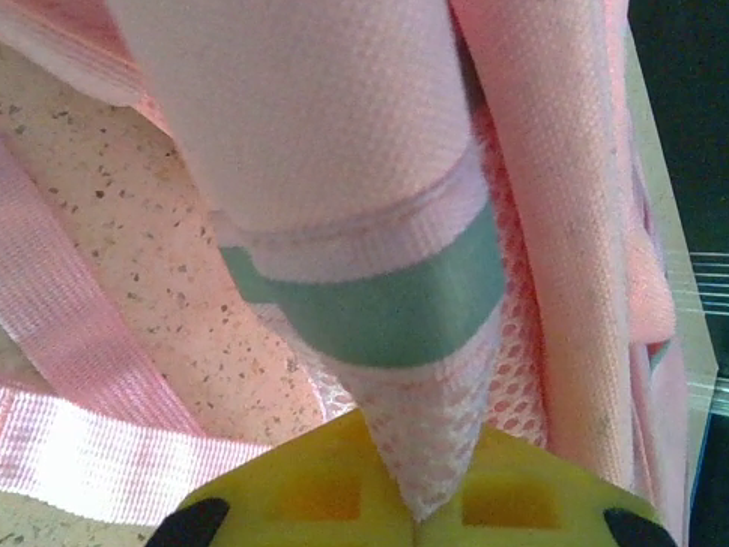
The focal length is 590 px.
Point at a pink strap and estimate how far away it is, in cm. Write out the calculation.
Pixel: (11, 439)
Edges: (82, 515), (106, 417)
Apparent span = sqrt((106 - 82)**2 + (515 - 417)**2) = 101 px
Physical span ~ 2.8 cm
Distance from the camera = focal length * physical span / apparent span = 590 * 2.8 / 101 = 16.4 cm
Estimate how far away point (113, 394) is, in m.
0.176
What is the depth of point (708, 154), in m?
0.572
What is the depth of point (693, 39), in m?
0.495
